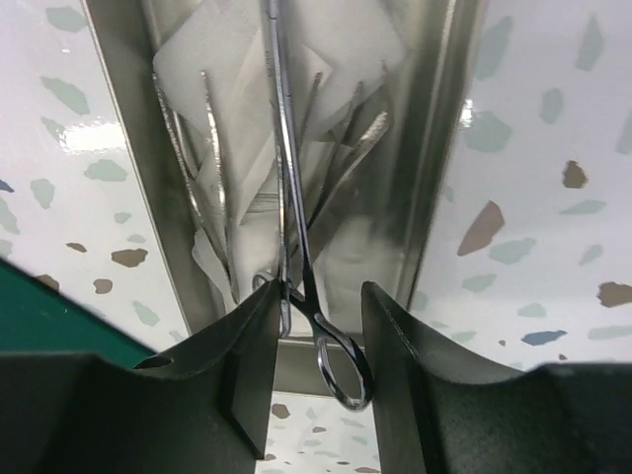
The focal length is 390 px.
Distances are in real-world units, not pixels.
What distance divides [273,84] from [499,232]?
0.102 meters

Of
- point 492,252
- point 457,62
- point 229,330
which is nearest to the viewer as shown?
point 229,330

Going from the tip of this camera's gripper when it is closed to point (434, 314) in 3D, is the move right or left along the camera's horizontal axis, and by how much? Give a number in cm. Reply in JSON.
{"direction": "right", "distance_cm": 5.4}

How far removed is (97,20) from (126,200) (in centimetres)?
7.0

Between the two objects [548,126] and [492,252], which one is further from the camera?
[492,252]

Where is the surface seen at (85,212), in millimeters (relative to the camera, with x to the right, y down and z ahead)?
(-100, -13, 161)

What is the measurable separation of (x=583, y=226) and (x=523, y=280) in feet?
0.109

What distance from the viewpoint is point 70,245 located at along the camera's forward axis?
6.86 inches

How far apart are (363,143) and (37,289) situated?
178 millimetres

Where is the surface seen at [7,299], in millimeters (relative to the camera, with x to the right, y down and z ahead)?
(-163, 29, 197)

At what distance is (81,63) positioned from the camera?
122mm

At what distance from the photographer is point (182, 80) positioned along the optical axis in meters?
0.119

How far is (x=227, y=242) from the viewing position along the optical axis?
0.156m

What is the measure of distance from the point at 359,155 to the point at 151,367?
93mm

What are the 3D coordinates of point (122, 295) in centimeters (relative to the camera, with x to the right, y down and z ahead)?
(-10.1, 2.7, 19.5)

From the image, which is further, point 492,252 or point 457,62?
point 492,252

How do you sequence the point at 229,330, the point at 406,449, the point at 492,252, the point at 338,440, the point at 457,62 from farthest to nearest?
the point at 338,440 → the point at 492,252 → the point at 457,62 → the point at 229,330 → the point at 406,449

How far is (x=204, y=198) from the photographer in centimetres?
14.9

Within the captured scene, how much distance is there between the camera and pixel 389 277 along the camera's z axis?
17.3 centimetres

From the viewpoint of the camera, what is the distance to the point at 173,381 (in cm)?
4.5

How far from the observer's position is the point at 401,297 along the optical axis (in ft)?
0.589

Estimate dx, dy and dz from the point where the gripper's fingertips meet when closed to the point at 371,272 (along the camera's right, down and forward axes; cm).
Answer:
(2.3, -0.5, 2.2)

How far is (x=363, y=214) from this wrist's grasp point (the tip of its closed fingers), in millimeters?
34

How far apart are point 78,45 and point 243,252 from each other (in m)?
0.088

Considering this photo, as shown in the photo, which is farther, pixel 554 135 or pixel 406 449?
pixel 554 135

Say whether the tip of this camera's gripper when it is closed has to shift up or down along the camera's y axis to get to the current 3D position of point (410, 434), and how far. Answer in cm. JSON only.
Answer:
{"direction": "down", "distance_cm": 1.7}

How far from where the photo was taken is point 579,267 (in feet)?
0.528
